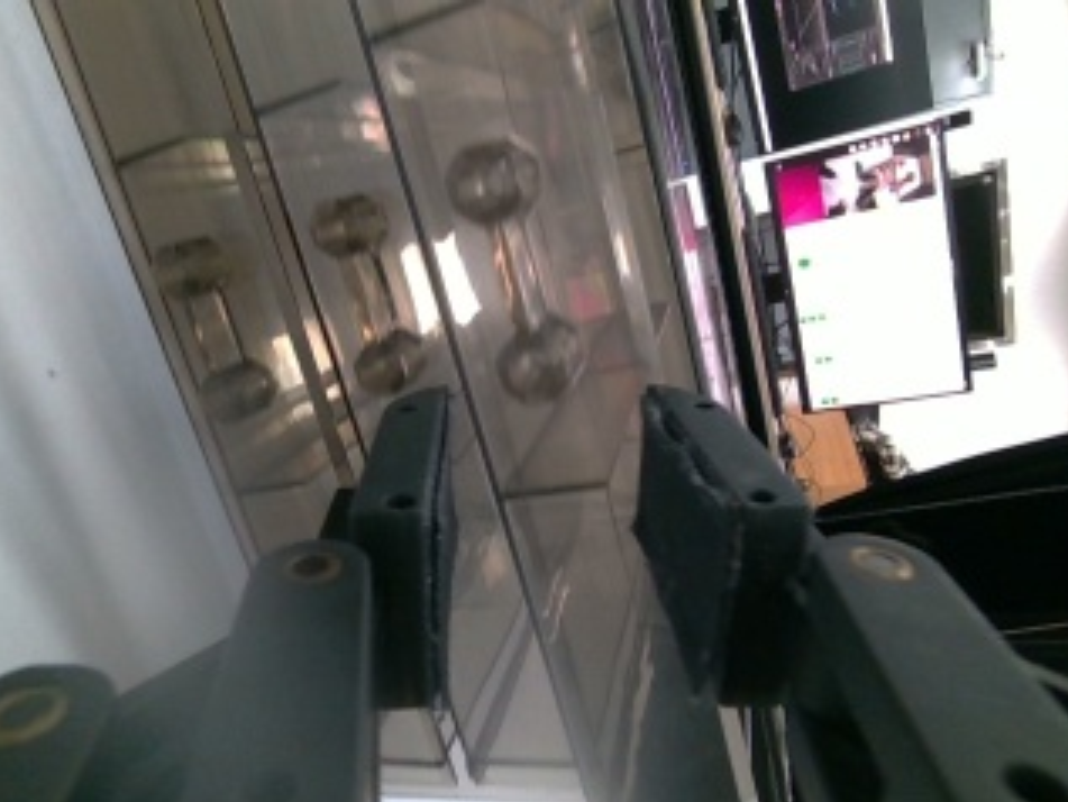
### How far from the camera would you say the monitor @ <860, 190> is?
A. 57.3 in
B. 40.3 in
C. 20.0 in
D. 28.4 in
A

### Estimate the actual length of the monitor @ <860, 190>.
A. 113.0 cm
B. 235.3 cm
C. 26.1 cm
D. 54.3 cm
D

